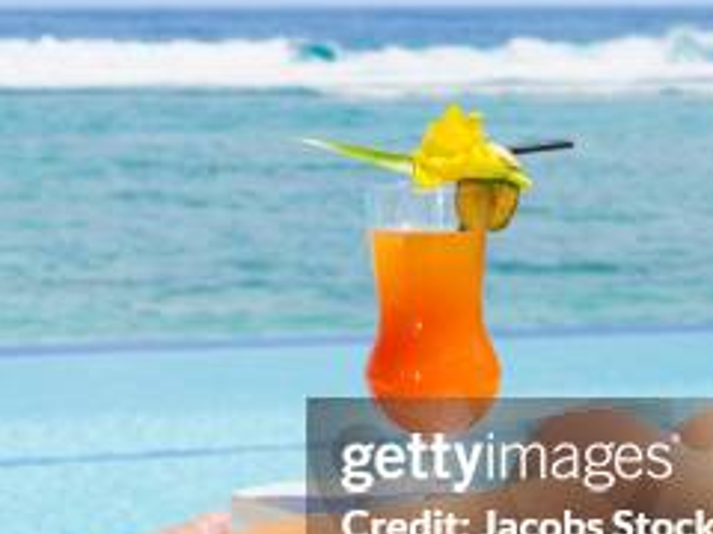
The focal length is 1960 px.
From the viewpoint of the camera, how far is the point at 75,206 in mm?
10130

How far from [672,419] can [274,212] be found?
8.66 meters

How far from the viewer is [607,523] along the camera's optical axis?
1.28 m

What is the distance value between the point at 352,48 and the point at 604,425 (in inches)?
659

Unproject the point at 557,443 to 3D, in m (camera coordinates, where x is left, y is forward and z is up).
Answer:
(-0.13, 1.29, -0.11)

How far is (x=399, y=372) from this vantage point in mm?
1645

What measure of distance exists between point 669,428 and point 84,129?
1177cm

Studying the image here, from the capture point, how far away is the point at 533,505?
128 cm

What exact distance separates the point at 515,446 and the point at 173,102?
1301 centimetres

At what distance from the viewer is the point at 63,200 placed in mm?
10294

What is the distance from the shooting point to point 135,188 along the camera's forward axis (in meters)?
10.6

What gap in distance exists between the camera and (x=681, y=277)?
28.8 feet

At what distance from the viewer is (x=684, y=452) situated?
4.25ft

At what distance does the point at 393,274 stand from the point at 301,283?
260 inches

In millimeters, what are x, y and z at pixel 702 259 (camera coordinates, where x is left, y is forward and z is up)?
(-1572, 9204, 32)

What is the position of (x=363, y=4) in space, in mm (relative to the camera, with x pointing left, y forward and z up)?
(-73, 21578, 2862)

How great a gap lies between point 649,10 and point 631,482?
21.3m

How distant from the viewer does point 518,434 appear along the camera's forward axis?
4.56 ft
